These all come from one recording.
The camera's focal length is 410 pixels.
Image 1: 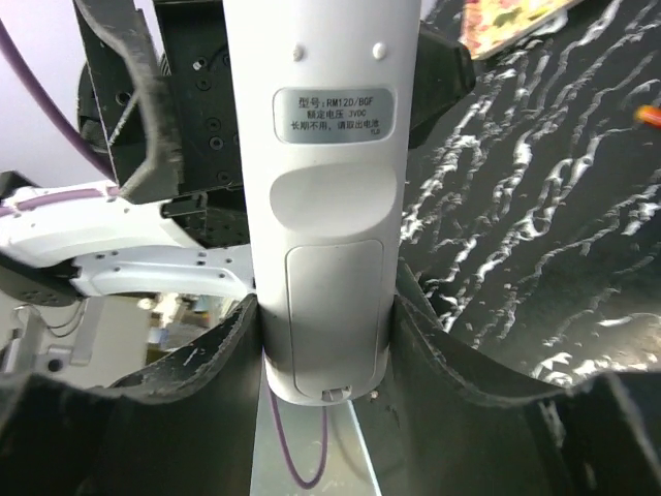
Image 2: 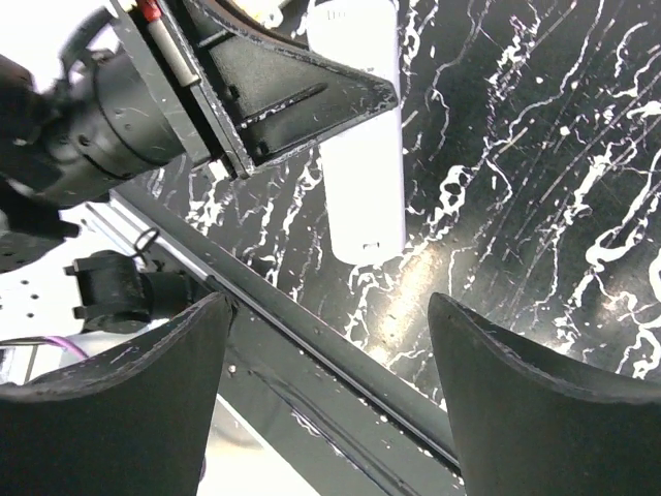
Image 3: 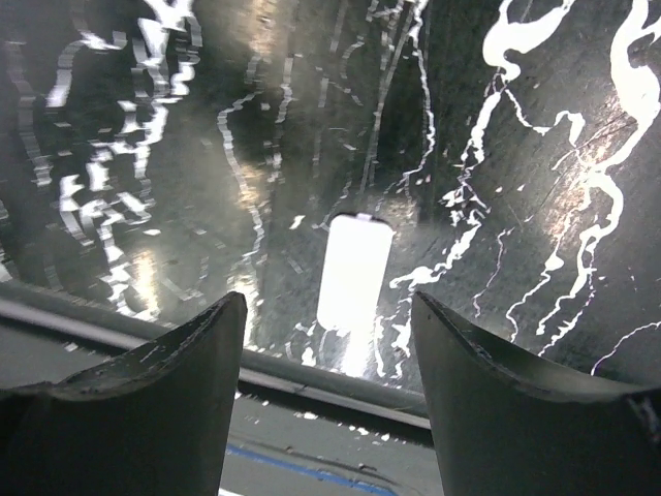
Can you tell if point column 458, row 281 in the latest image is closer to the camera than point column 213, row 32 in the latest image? Nope
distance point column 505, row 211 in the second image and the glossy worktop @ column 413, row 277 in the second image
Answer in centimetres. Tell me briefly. My estimate is 10.1cm.
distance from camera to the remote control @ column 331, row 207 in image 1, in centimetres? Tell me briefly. Looks like 10.6cm.
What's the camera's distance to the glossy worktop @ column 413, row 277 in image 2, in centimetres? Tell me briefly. Roughly 38.4cm from the viewpoint.
